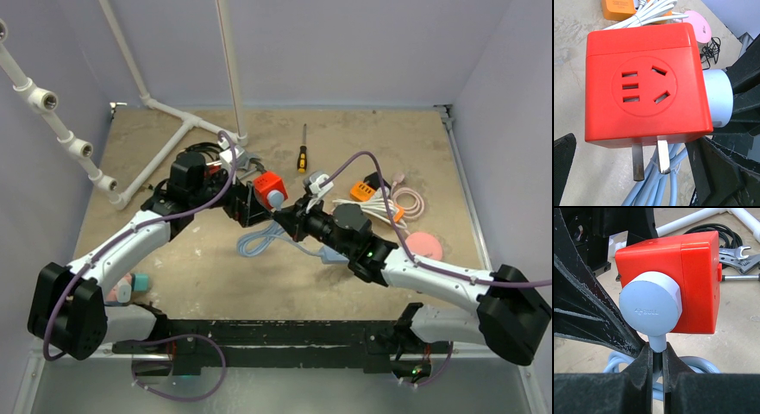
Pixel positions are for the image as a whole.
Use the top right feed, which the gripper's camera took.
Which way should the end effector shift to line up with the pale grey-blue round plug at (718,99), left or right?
right
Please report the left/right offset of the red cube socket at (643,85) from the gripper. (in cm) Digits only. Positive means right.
0.8
